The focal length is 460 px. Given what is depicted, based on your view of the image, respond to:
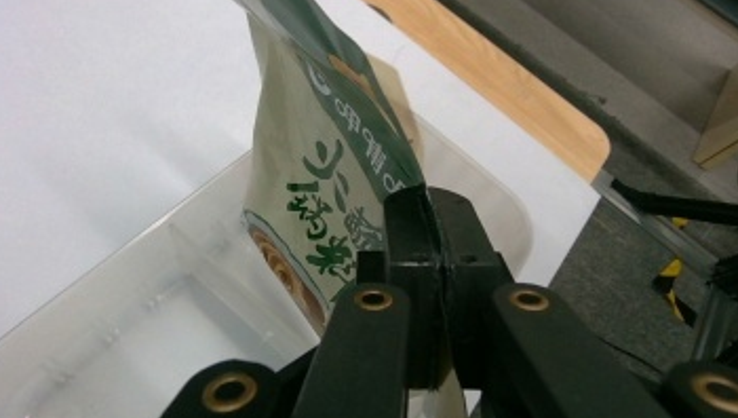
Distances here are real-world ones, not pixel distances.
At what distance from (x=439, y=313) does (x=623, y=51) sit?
67.91 inches

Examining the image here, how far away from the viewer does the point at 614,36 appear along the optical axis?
4.958 ft

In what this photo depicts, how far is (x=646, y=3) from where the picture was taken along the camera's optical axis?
1.650 meters

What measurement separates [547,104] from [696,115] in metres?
1.360

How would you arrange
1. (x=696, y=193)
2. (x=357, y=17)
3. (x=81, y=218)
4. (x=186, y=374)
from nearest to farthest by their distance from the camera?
1. (x=186, y=374)
2. (x=81, y=218)
3. (x=357, y=17)
4. (x=696, y=193)

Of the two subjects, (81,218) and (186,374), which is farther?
(81,218)

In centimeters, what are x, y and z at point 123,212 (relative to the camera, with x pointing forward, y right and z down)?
(27.2, -14.4, 0.2)

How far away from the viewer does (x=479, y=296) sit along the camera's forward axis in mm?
78

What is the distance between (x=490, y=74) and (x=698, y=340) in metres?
1.034

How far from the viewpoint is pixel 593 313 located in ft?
3.479

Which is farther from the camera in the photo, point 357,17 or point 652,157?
point 652,157

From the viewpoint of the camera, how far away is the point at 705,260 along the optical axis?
115.4 centimetres

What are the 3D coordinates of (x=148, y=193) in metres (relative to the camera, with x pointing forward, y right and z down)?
(0.281, -0.133, -0.010)

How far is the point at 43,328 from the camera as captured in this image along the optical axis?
0.230m

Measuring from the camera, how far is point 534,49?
54.62 inches

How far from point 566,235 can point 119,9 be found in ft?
1.217

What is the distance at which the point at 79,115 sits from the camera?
0.959 ft

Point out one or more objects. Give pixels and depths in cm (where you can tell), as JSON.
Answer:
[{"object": "pouch", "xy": [332, 169]}, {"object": "bin", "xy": [127, 313], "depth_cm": 24.9}]
